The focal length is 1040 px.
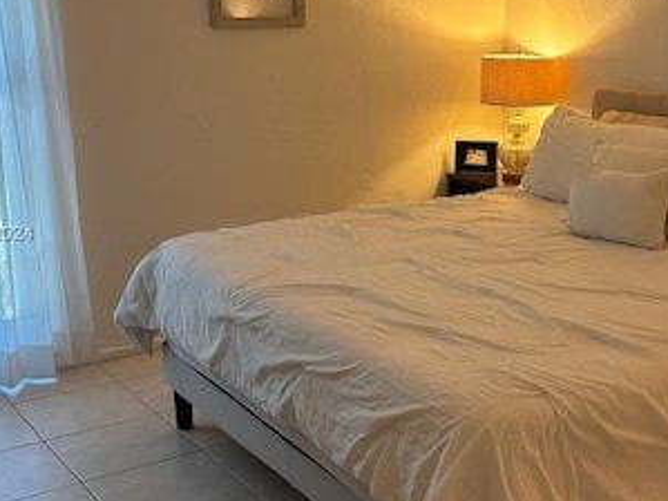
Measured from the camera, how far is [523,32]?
16.4 ft

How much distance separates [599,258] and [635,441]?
114cm

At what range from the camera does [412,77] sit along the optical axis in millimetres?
4949

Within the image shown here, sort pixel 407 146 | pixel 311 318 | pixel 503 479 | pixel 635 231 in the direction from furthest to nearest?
pixel 407 146 → pixel 635 231 → pixel 311 318 → pixel 503 479

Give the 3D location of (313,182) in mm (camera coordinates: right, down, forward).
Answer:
(-86, -311, 4801)

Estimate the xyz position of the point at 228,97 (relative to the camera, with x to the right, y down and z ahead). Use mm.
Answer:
(-439, -652, 4517)

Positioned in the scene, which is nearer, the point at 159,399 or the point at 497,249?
the point at 497,249

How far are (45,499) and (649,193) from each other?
2120 mm

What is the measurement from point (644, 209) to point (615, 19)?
1414mm

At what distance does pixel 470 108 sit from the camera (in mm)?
5168

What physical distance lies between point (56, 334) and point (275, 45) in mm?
1505

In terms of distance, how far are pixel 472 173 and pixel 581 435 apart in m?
2.96

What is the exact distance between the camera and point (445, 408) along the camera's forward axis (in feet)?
7.13

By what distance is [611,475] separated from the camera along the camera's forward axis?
86.5 inches

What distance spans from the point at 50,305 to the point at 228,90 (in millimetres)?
1139

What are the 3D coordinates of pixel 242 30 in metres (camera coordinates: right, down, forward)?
(-0.38, -0.93, 4.49)

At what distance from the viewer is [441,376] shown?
90.2 inches

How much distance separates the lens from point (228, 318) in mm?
3007

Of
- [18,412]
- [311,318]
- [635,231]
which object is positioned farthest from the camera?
[18,412]

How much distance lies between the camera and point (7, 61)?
3.99 m

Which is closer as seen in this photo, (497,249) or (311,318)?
(311,318)

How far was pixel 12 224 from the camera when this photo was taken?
4.11 meters

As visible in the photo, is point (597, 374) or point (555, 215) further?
point (555, 215)
